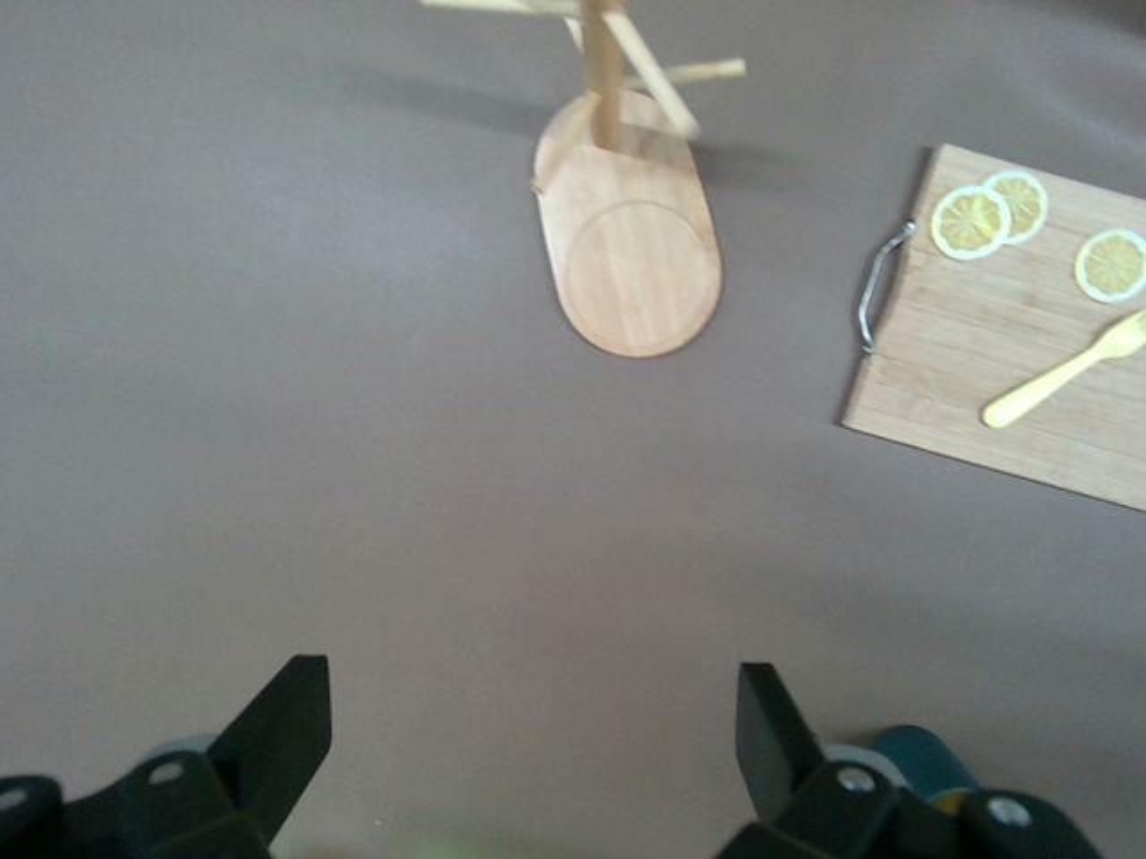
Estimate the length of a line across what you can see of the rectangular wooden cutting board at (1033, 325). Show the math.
Real size ~ 24.0 cm
Edge pixels: (993, 467), (1074, 181)
Apparent size = sqrt((1074 - 993)**2 + (467 - 181)**2) = 297 px
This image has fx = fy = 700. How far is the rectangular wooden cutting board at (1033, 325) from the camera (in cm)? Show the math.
Depth = focal length * real size / apparent size = 700 * 24.0 / 297 = 56.6 cm
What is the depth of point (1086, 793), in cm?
64.0
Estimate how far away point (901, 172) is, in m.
0.573
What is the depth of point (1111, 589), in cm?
61.2
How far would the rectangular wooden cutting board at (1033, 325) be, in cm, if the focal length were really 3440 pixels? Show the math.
Depth = focal length * real size / apparent size = 3440 * 24.0 / 297 = 278.0 cm
